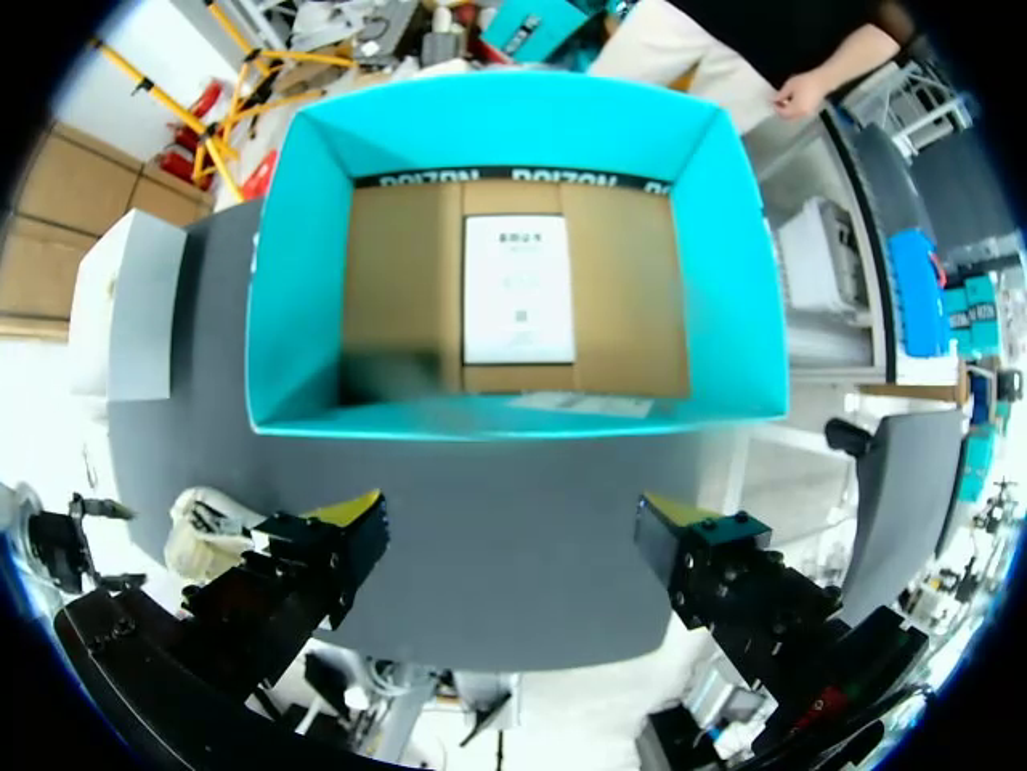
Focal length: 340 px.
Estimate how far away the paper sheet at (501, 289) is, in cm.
35.3
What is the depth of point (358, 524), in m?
0.091
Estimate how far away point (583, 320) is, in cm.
34.4
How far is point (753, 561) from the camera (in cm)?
5.9
